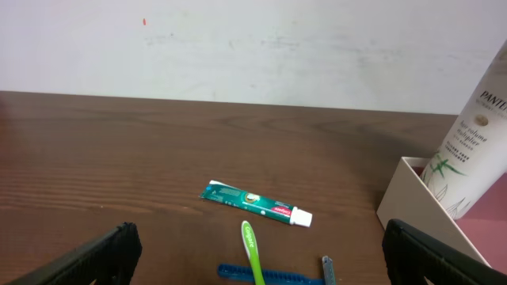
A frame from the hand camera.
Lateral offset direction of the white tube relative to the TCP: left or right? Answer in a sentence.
From the hand's current position, the white tube is to the right.
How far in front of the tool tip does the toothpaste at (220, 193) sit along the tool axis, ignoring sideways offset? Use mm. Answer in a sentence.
In the gripper's forward direction, the gap from the tips to the toothpaste at (220, 193) measures 200 millimeters.
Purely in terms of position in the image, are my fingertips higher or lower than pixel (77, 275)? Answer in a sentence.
In the image, the fingertips appear higher than pixel (77, 275).
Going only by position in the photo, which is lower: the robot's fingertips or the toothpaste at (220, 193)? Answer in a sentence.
The robot's fingertips are lower in the photo.
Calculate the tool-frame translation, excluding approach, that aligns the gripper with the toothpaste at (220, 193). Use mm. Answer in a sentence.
Aligning the claw with the toothpaste at (220, 193) in the gripper frame takes 44 millimeters left and 133 millimeters down.
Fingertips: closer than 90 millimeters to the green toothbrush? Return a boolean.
false
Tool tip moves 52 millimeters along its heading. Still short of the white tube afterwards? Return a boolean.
true
